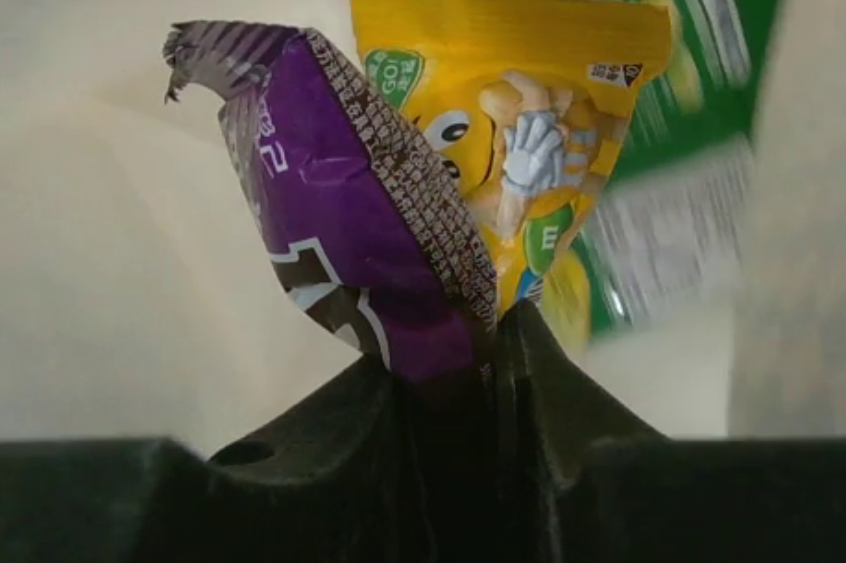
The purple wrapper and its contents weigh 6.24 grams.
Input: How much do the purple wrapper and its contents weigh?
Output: 6.24 grams
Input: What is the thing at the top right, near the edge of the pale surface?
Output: It is a blurry green package with a pale, striped patch on it.
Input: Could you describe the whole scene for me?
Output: Dark gripper jaws reach in from the bottom and hold a crinkled purple and brown wrapper with a jagged end. Behind it are a yellow packet with a cartoon character on it and a blurred green package. The surface around them is a plain, pale off-white.
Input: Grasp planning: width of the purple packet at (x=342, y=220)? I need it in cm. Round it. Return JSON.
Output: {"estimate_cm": 3}
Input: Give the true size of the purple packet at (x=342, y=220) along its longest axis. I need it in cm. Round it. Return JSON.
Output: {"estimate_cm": 6}
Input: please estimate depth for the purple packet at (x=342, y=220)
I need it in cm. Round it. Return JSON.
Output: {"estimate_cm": 10}
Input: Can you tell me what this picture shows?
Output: A dark gripper is holding a purple snack wrapper, with a yellow packet and a blurry green package behind it on a pale surface.
